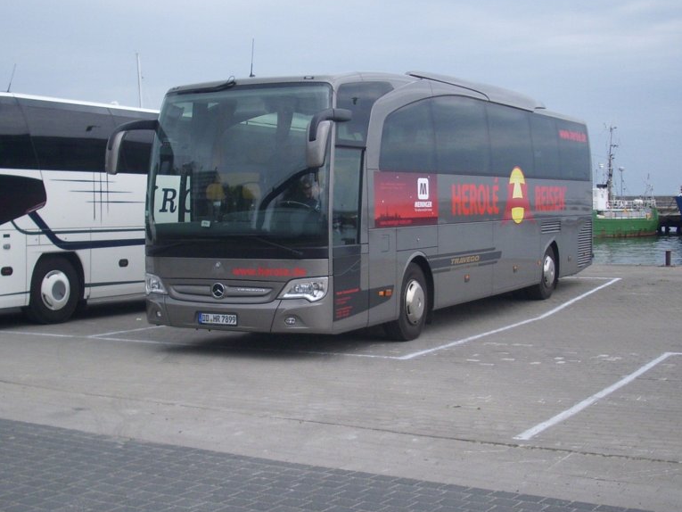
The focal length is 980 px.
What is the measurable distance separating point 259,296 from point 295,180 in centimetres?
149

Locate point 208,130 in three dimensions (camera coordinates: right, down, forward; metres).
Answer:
(-1.68, -1.59, 12.47)

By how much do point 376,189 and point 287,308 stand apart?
2.16m

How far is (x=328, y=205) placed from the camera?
11.9m

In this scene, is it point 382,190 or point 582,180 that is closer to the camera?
point 382,190

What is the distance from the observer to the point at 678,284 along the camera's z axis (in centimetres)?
2304

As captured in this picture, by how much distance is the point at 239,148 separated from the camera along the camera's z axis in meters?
12.2

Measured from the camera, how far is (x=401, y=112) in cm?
1376

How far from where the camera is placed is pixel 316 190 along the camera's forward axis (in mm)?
11889

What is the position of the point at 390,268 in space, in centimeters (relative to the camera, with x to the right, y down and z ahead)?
(67, 16, 1331)

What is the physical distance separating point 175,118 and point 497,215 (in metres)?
6.59

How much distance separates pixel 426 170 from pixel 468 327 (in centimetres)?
292

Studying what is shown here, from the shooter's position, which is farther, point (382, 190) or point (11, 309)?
point (11, 309)

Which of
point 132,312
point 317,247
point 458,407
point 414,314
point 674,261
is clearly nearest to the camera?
point 458,407

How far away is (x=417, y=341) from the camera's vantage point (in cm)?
1418

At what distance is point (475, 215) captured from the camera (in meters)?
16.2

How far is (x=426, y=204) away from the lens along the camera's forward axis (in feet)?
47.3

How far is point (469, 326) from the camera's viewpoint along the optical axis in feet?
52.6

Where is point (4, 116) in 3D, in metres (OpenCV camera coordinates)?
(-5.27, -2.19, 15.41)

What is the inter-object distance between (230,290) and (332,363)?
1.57m

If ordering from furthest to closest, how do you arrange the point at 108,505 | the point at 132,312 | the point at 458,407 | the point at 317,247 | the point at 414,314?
1. the point at 132,312
2. the point at 414,314
3. the point at 317,247
4. the point at 458,407
5. the point at 108,505

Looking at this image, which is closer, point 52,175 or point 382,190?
point 382,190

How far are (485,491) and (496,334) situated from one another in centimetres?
847
